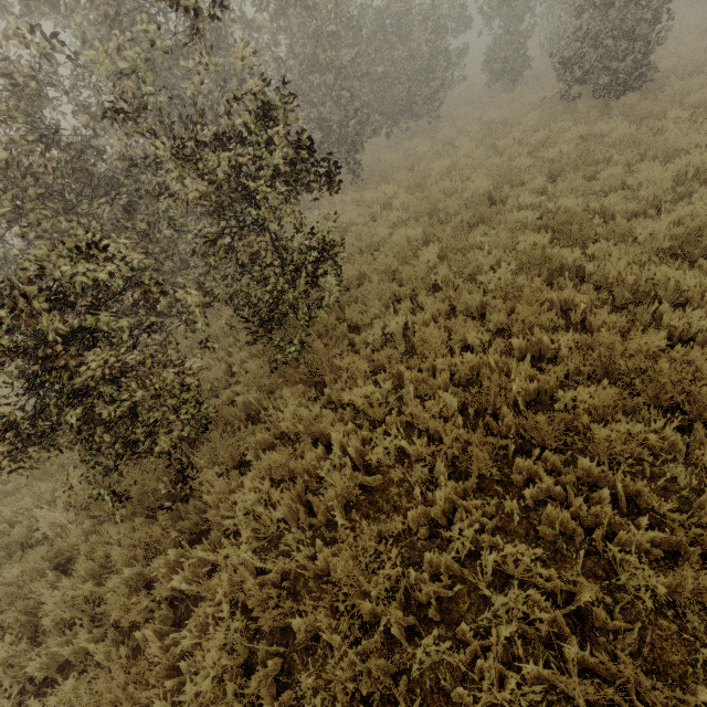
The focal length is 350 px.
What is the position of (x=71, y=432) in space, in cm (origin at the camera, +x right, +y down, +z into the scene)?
(-277, 78, 347)

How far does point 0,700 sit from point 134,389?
3319 millimetres

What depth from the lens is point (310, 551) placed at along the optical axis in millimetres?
3768

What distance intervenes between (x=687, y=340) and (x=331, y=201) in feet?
31.2

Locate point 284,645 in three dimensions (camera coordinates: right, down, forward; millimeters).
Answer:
(-626, 2651, 3207)

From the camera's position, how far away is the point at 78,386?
257cm

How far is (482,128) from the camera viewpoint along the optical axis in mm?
12281

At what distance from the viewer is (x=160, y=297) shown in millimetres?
5422

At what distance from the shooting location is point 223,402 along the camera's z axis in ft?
19.8

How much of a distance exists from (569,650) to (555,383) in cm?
258

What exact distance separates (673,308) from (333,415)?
4.38 m

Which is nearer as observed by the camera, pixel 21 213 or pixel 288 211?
pixel 288 211

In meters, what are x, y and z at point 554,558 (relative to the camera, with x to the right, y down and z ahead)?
(1.74, 1.78, 3.08)

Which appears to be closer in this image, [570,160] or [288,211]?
[288,211]

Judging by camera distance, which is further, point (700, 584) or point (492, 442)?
point (492, 442)

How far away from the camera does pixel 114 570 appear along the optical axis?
13.1 ft

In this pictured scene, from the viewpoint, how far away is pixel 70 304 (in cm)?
307

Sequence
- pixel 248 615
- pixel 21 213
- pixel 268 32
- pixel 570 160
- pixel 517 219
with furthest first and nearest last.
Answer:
pixel 268 32 > pixel 570 160 > pixel 517 219 > pixel 21 213 > pixel 248 615

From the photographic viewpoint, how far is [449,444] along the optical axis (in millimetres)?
3771

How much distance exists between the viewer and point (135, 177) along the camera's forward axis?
15.5ft

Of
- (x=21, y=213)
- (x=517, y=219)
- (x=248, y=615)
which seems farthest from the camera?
(x=517, y=219)

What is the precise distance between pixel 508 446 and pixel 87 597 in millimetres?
4962

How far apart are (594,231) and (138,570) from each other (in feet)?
27.8
